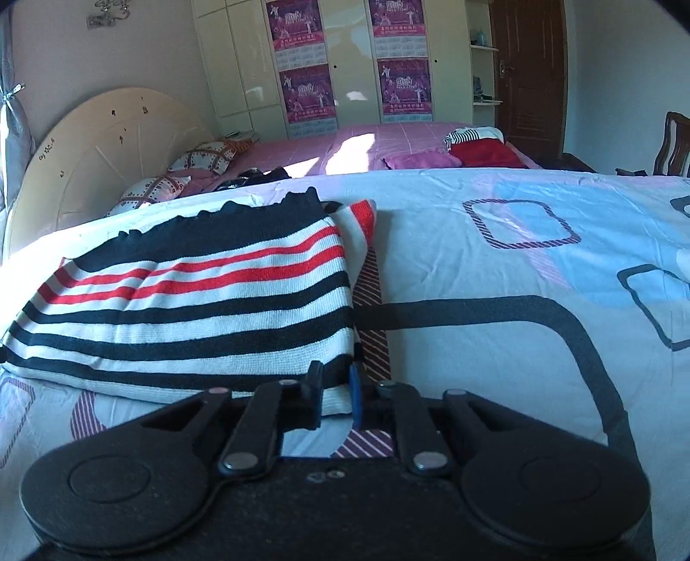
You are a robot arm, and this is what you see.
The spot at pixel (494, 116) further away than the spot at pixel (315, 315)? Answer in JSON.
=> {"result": true}
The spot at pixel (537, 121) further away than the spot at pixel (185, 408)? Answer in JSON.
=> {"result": true}
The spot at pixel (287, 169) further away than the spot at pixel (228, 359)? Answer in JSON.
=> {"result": true}
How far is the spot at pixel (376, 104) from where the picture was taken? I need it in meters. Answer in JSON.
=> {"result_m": 2.18}
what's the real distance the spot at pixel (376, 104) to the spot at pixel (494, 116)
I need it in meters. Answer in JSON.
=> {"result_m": 1.20}
